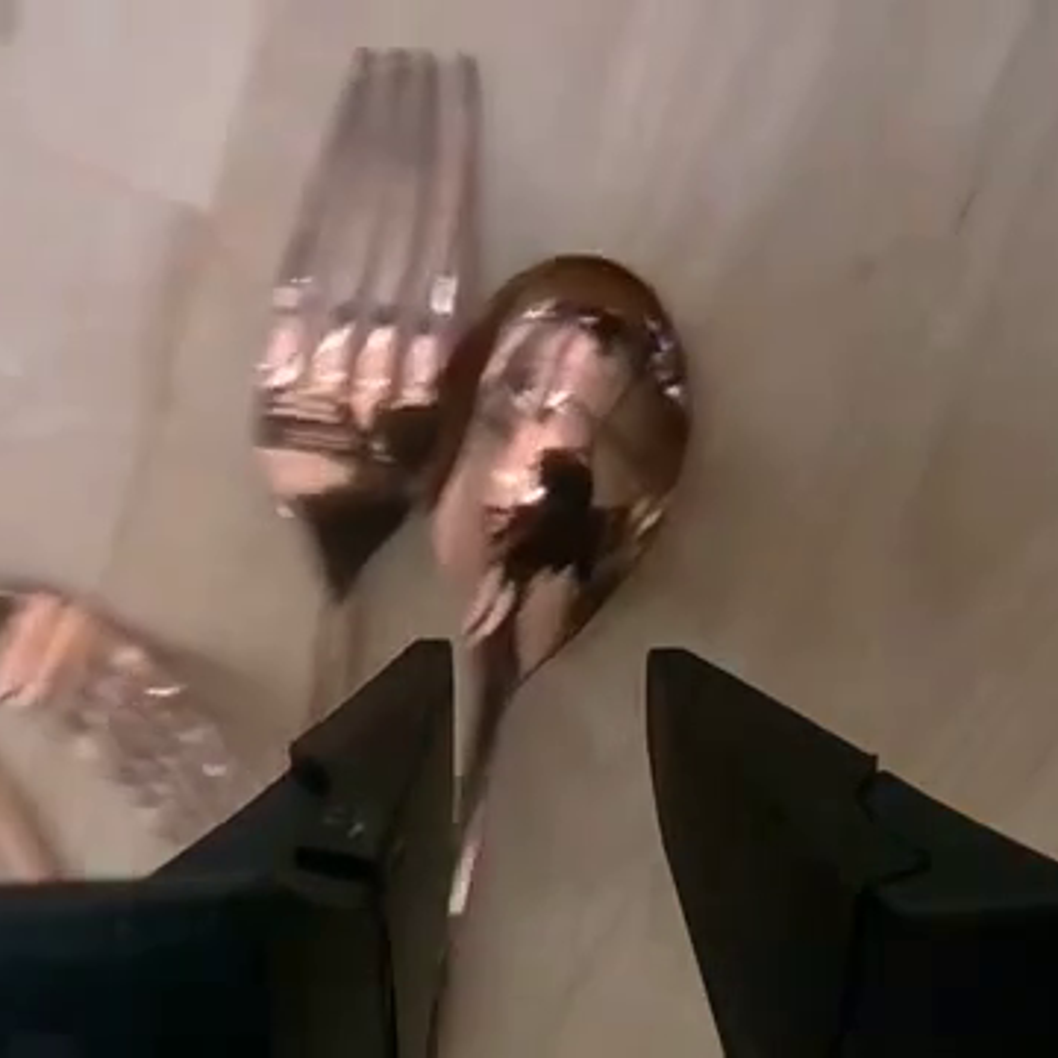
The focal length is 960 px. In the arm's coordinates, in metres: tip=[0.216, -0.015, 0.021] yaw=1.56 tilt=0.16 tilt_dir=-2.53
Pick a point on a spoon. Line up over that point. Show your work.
Spoon: at (556, 442)
Spot straight below the gripper: (559, 625)
Error right in the image ≈ -0.001 m
Error up in the image ≈ 0.027 m
Image right, in the arm's axes = (cos(yaw), sin(yaw)) = (cos(1.56), sin(1.56)) = (0.011, 1.000)
Image up, in the arm's axes = (-sin(yaw), cos(yaw)) = (-1.000, 0.011)
Move = error right × image right + error up × image up = -0.001 × (0.011, 1.000) + 0.027 × (-1.000, 0.011) = (-0.027, -0.001) m
New position = tip + move = (0.216, -0.015) + (-0.027, -0.001) = (0.189, -0.016) m
Length of the move = √((-0.027)² + (-0.001)²) = 0.027 m
Already lined up (within 0.02 m)? 0.027 ≥ 0.02, so no
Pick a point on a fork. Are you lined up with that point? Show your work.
Fork: at (374, 324)
Spot straight below the gripper: (559, 625)
Error right in the image ≈ -0.027 m
Error up in the image ≈ 0.043 m
Image right, in the arm's axes = (cos(yaw), sin(yaw)) = (cos(1.56), sin(1.56)) = (0.011, 1.000)
Image up, in the arm's axes = (-sin(yaw), cos(yaw)) = (-1.000, 0.011)
Move = error right × image right + error up × image up = -0.027 × (0.011, 1.000) + 0.043 × (-1.000, 0.011) = (-0.043, -0.027) m
New position = tip + move = (0.216, -0.015) + (-0.043, -0.027) = (0.173, -0.042) m
Length of the move = √((-0.043)² + (-0.027)²) = 0.051 m
Lined up (within 0.02 m)? 0.051 ≥ 0.02, so no
